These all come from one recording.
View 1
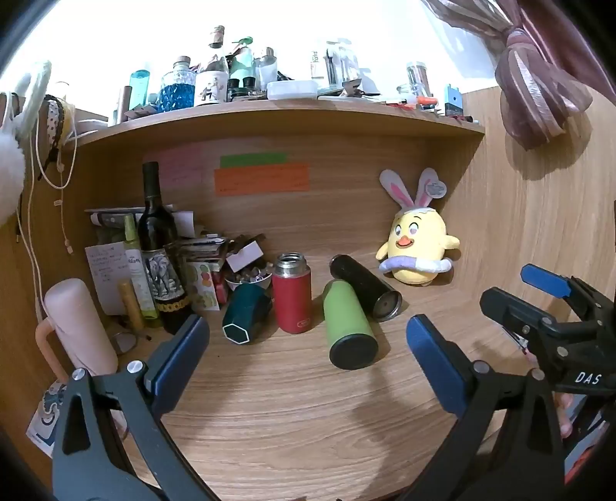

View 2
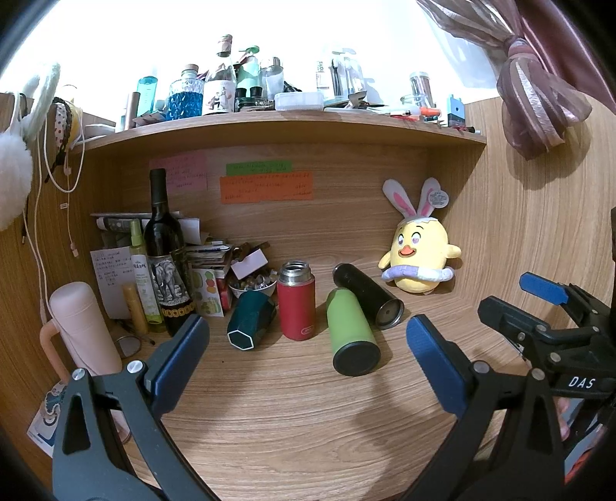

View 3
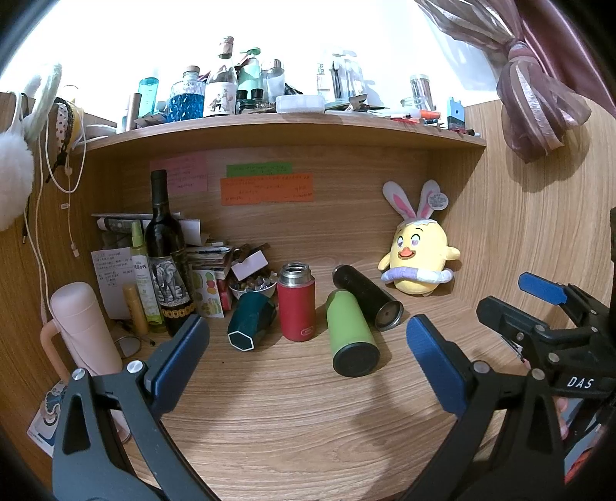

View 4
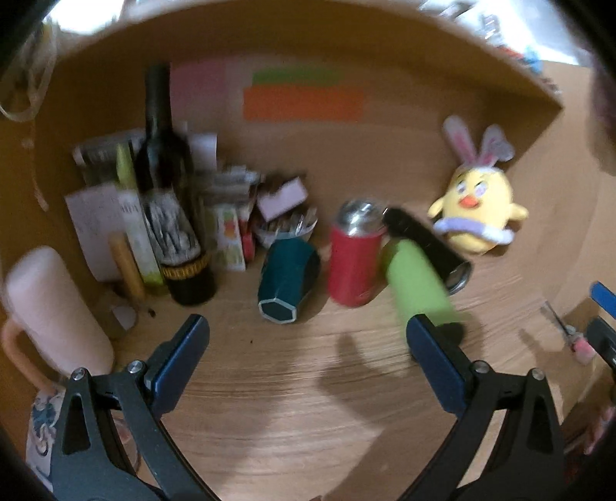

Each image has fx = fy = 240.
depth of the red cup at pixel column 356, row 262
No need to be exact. Approx. 0.25m.
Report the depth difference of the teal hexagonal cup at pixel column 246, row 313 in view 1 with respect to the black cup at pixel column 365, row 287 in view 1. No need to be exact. Approx. -0.07m.
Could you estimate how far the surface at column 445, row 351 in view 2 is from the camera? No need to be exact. Approx. 0.07m.
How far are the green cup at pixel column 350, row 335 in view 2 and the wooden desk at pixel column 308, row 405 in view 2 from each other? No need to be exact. Approx. 0.11m.
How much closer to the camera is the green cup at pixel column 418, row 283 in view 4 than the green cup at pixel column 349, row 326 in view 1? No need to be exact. 0.05m.
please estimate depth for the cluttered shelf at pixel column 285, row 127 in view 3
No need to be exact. Approx. 0.31m.
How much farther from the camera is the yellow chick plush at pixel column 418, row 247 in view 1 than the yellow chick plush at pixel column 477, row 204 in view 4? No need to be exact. 0.11m.
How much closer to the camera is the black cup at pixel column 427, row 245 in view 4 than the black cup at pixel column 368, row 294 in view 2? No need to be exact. 0.09m.
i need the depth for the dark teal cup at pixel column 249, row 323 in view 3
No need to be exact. Approx. 0.35m.
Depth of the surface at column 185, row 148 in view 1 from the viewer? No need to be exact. Approx. 0.43m.
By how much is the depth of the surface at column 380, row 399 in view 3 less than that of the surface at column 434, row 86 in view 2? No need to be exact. 0.23m.
